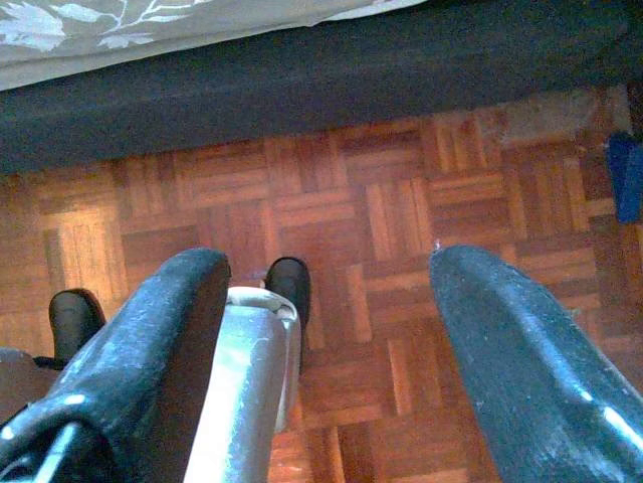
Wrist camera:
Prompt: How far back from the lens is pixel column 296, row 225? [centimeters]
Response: 67 cm

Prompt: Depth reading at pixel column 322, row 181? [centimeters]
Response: 67 cm

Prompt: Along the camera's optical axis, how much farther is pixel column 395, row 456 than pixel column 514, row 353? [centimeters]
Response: 61 cm

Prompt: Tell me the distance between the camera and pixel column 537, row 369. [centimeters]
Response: 6 cm

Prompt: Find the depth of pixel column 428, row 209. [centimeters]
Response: 67 cm

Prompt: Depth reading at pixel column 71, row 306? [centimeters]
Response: 64 cm

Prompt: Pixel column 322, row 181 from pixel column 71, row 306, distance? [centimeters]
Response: 45 cm

